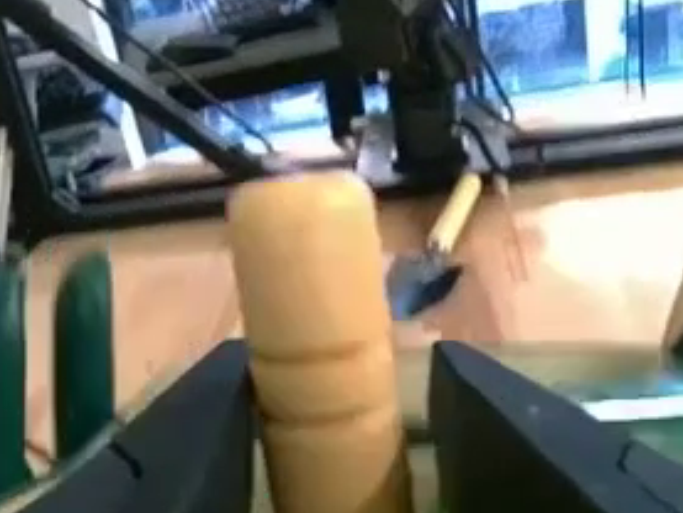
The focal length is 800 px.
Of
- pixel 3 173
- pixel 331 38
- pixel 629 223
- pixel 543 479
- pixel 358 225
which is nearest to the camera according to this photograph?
pixel 543 479

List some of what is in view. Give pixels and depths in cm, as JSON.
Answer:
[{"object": "wooden tool handle", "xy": [314, 307], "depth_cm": 9.2}]

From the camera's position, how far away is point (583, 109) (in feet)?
2.449

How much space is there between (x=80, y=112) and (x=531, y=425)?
288.8 centimetres

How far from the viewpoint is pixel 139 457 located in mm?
70

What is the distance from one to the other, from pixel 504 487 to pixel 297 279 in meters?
0.031

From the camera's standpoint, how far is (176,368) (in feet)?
1.583

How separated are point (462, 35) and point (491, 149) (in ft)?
0.313

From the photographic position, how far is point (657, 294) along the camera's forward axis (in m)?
0.475

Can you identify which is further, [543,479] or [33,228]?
[33,228]

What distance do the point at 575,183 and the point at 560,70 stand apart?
315.7 cm

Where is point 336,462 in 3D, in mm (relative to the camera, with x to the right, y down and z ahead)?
(-1, 24, 95)

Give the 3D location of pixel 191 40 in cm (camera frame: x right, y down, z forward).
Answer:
(-20.0, -28.6, 103.6)

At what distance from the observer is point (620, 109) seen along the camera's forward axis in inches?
28.84

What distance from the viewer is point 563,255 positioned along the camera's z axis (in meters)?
0.539

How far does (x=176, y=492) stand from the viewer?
0.064m

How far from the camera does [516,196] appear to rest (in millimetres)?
640

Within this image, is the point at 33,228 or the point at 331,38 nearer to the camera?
the point at 33,228
